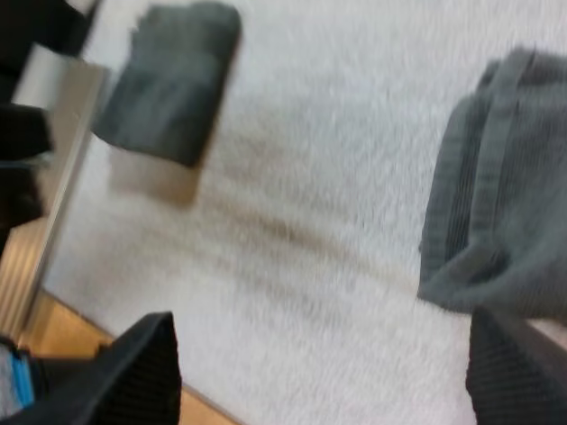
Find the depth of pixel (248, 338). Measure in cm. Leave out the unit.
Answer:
44.4
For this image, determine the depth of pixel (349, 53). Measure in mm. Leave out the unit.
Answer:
444
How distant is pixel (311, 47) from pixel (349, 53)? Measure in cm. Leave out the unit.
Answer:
4.1
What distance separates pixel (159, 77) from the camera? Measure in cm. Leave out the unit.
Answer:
52.8
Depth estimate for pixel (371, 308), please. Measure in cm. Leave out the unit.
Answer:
38.5
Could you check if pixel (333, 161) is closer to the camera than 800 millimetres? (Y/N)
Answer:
Y
